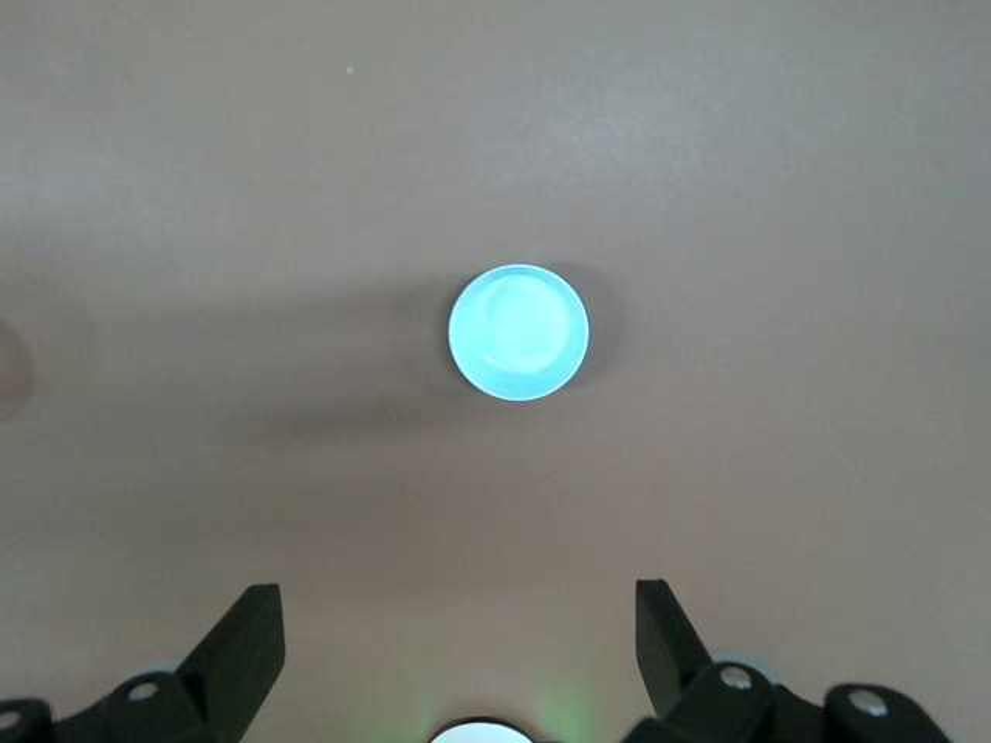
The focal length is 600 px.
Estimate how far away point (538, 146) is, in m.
0.511
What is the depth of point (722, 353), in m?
0.554
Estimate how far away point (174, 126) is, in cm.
51.8
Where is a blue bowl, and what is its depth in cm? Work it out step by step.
Pixel: (517, 332)
Edge pixels: (449, 332), (587, 332)
Size in the image = 587 - 449 = 138 px
Actual size ≈ 12.0 cm
Depth = focal length · actual size / size in the image = 600 · 12.0 / 138 = 52.2 cm
